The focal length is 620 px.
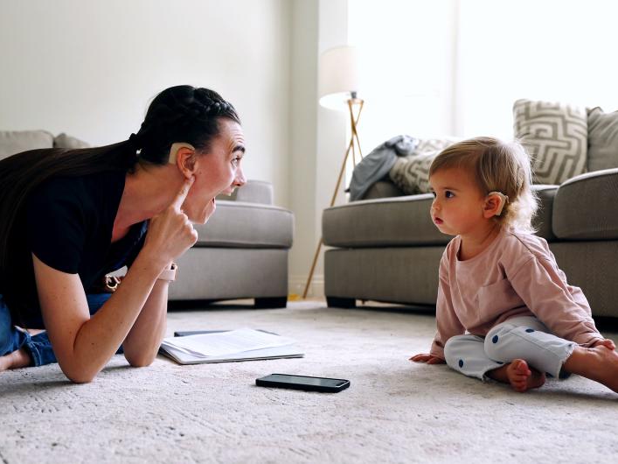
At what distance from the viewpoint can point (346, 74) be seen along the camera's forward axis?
3449 millimetres

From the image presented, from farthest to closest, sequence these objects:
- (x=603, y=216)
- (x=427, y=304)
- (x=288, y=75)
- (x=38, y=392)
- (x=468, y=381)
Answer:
(x=288, y=75) > (x=427, y=304) > (x=603, y=216) > (x=468, y=381) > (x=38, y=392)

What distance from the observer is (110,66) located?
11.8 feet

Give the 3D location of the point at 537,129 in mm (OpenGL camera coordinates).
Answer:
(992, 448, -2795)

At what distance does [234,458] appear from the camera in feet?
2.27

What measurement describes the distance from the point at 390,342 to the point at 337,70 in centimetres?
212

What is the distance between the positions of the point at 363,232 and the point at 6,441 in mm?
2105

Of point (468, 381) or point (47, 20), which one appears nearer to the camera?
point (468, 381)

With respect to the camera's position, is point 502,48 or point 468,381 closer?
point 468,381

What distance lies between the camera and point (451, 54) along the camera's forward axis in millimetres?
4211

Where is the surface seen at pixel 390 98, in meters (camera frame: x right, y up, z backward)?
(0.46, 0.77, -3.62)

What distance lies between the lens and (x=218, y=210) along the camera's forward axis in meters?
2.66

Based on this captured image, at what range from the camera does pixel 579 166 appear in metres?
2.69

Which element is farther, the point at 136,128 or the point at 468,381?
the point at 136,128

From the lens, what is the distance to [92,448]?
72cm

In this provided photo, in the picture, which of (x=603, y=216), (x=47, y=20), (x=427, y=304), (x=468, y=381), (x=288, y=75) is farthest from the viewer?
(x=288, y=75)

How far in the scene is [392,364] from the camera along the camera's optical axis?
4.48 ft

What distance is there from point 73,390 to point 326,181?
301 centimetres

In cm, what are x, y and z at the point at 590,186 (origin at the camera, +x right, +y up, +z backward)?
(85, 14, -196)

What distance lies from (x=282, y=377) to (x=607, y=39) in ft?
10.2

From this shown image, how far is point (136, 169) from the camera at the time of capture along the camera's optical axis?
3.58 ft

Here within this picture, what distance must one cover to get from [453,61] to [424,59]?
8.3 inches

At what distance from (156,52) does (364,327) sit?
2.42 m
